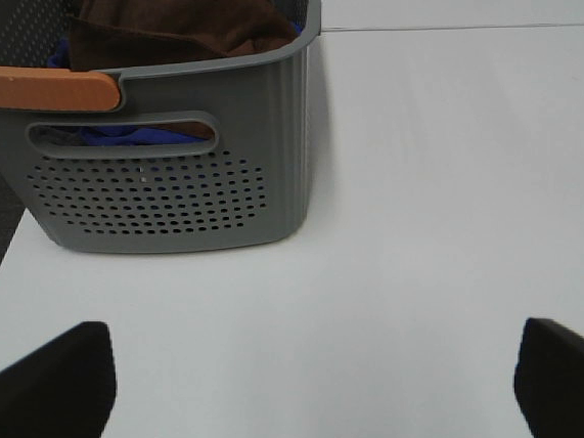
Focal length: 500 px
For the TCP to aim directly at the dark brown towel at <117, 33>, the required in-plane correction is 16.2 centimeters left and 7.0 centimeters up.
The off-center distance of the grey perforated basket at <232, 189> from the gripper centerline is 5.9 centimeters left.
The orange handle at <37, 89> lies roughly 25.5 centimeters from the fingertips.
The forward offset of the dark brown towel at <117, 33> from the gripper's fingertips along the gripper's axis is 35.8 centimeters.
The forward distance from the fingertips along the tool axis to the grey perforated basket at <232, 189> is 26.6 centimeters.
